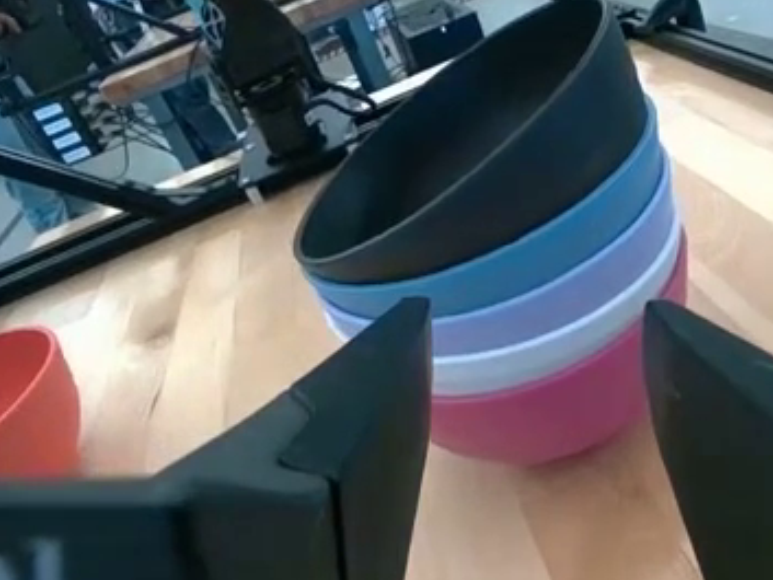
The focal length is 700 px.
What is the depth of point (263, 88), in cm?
66.3
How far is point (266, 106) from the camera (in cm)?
68.1
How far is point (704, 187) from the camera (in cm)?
45.5
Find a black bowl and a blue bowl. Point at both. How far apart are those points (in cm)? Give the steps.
Black bowl: pixel (432, 222), depth ≈ 20.5 cm
Blue bowl: pixel (524, 263), depth ≈ 21.3 cm
Gap in the image plane ≈ 3.0 cm
Depth gap = 21.3 - 20.5 = 0.8 cm
Total distance = √(gap in the image plane² + depth gap²) = √(3.0² + 0.8²) = 3.1 cm
